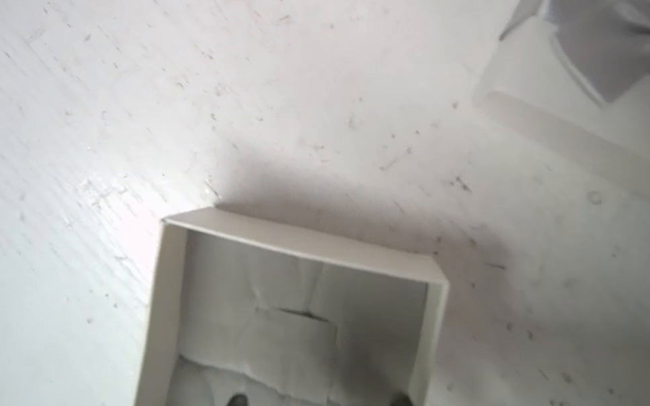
Q: How far is point (557,165) from me, looking through this camera? A rough figure will do.
A: About 5 inches
Q: distance camera point (283,306)
A rough figure will do.
A: About 5 inches
Q: point (554,247) further than 10 inches from cam
Return a boolean.
A: False
Q: Give the depth of point (211,298) relative to the camera. A rough figure will do.
A: About 5 inches
Q: distance camera point (286,73)
A rough figure will do.
A: About 6 inches
Q: How far away from the viewer does point (399,318) sit? A rough figure will do.
A: About 5 inches
